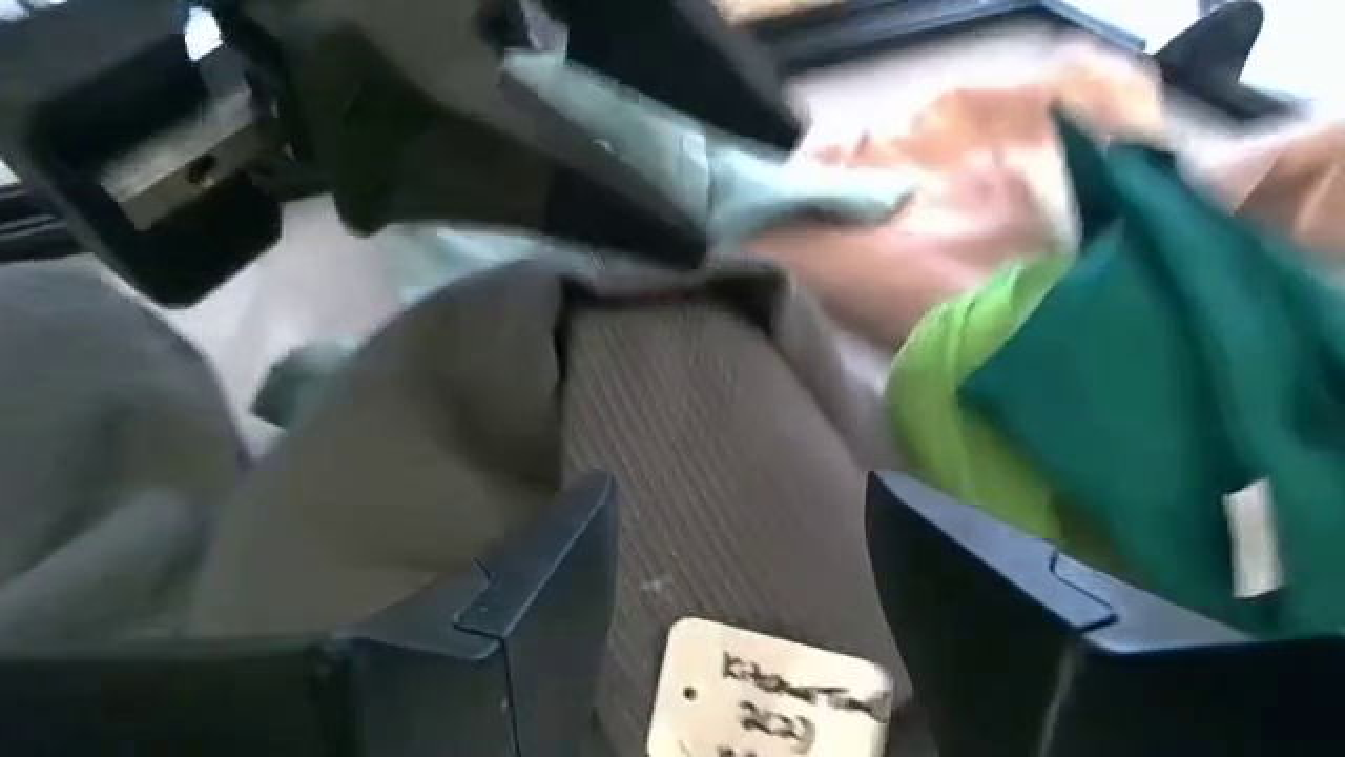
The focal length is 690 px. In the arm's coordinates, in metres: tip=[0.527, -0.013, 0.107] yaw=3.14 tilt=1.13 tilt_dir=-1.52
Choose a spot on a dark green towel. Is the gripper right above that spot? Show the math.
Dark green towel: at (1161, 390)
Spot straight below the gripper: (760, 639)
Gap right in the picture ≈ 0.107 m
Gap up in the picture ≈ 0.057 m
Picture right, in the arm's axes = (cos(yaw), sin(yaw)) = (cos(3.14), sin(3.14)) = (-1.000, 0.002)
Picture up, in the arm's axes = (-sin(yaw), cos(yaw)) = (-0.002, -1.000)
Move = gap right · picture right + gap up · picture up = 0.107 · (-1.000, 0.002) + 0.057 · (-0.002, -1.000) = (-0.107, -0.057) m
Target = tip + move = (0.527, -0.013) + (-0.107, -0.057) = (0.420, -0.070) m
Distance to move = √((-0.107)² + (-0.057)²) = 0.121 m
Lined up (within 0.02 m)? 0.121 ≥ 0.02, so no
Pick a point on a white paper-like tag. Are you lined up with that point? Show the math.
White paper-like tag: at (763, 697)
Spot straight below the gripper: (760, 639)
Gap right in the picture ≈ 0.000 m
Gap up in the picture ≈ -0.010 m
Picture right, in the arm's axes = (cos(yaw), sin(yaw)) = (cos(3.14), sin(3.14)) = (-1.000, 0.002)
Picture up, in the arm's axes = (-sin(yaw), cos(yaw)) = (-0.002, -1.000)
Move = gap right · picture right + gap up · picture up = 0.000 · (-1.000, 0.002) + (-0.010) · (-0.002, -1.000) = (0.000, 0.010) m
Target = tip + move = (0.527, -0.013) + (0.000, 0.010) = (0.527, -0.003) m
Distance to move = √(0.000² + 0.010²) = 0.010 m
Lined up (within 0.02 m)? 0.010 < 0.02, so yes
